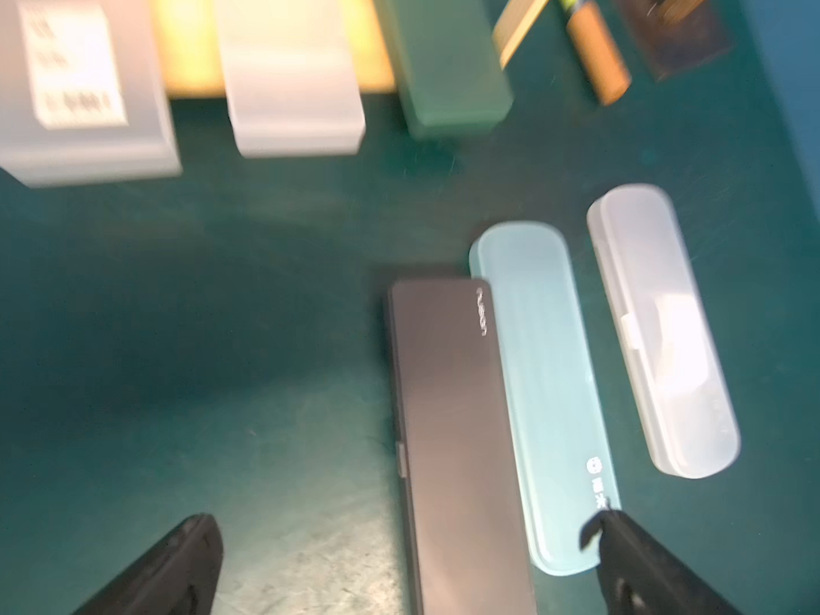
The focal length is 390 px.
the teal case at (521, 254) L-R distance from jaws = right: 3.1 in
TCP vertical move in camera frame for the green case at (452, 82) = up
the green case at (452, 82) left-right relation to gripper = right
